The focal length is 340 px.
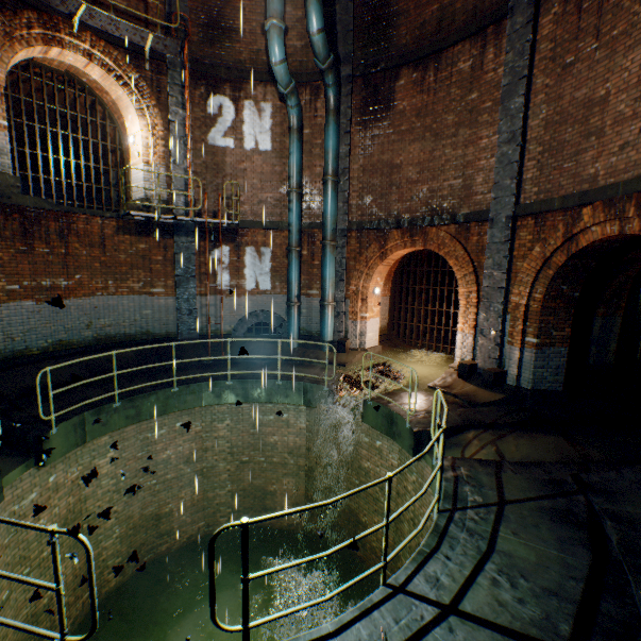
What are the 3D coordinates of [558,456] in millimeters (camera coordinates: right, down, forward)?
(4543, 2596, 6454)

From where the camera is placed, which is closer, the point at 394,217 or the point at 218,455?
the point at 218,455

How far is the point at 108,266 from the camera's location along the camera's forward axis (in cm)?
1078

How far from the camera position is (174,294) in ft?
39.7

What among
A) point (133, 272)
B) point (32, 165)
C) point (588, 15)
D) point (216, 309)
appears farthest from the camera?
point (32, 165)

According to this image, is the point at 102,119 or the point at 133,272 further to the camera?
the point at 102,119

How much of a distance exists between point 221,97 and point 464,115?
26.3ft

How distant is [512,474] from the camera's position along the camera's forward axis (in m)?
5.48

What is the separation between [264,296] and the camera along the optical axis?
13054 mm

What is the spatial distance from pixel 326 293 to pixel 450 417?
241 inches

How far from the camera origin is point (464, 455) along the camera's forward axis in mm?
6692

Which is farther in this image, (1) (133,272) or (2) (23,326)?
(1) (133,272)

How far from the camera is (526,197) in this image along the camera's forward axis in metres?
8.36

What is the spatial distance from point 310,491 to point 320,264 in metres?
7.75

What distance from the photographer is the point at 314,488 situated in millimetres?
10469

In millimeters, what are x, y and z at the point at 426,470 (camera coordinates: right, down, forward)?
(2252, 3174, 7177)

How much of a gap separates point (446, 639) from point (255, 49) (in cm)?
1532

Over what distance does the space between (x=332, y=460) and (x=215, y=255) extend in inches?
320

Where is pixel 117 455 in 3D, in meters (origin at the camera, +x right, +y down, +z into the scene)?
(-5.07, 3.37, 8.50)

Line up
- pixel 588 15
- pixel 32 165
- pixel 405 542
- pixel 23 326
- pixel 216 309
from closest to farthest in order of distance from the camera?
pixel 405 542, pixel 588 15, pixel 23 326, pixel 216 309, pixel 32 165

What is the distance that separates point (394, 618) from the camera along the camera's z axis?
316cm

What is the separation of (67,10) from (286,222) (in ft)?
26.0

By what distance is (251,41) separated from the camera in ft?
38.3
